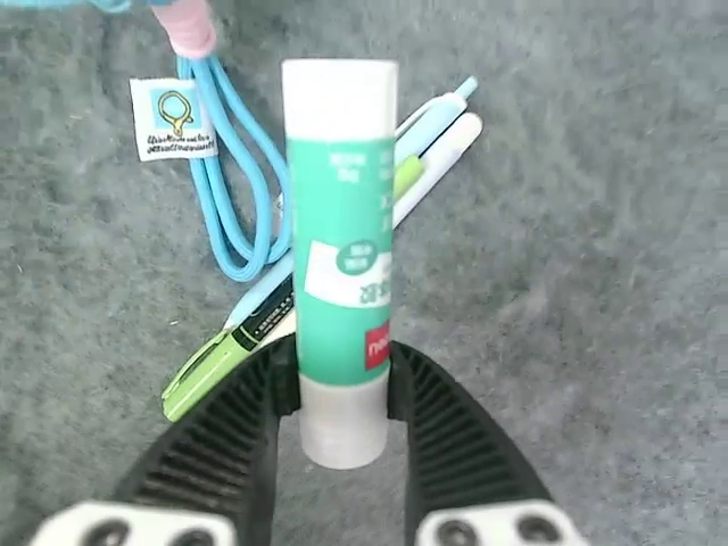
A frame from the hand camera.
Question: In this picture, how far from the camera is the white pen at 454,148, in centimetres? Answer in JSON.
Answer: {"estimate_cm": 20.8}

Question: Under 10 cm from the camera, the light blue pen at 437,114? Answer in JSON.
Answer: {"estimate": false}

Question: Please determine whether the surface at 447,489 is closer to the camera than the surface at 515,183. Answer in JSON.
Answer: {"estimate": true}

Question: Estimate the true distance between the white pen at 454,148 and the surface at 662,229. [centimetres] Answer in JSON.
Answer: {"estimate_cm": 10.5}

